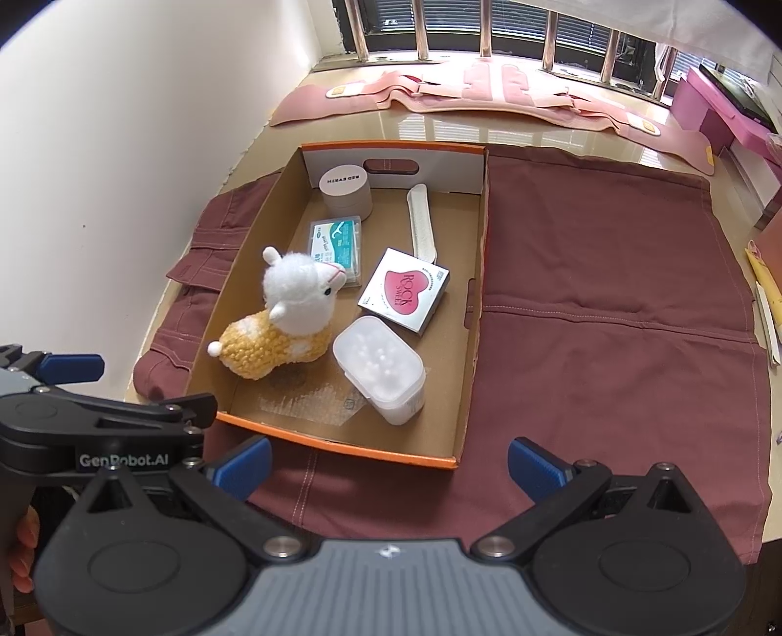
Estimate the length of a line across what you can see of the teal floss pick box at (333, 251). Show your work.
Physical span ≈ 5.4 cm
Endpoints: (308, 251), (360, 252)
Apparent span = √((360 − 308)² + (252 − 251)²) = 52 px
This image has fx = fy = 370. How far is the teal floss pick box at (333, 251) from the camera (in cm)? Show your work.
Depth = focal length × physical span / apparent span = 370 × 5.4 / 52 = 38.4 cm
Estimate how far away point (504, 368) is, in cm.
32.0
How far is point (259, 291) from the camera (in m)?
0.363
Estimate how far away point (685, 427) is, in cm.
27.1
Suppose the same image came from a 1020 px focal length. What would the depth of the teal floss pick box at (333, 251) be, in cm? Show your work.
Depth = focal length × physical span / apparent span = 1020 × 5.4 / 52 = 105.9 cm
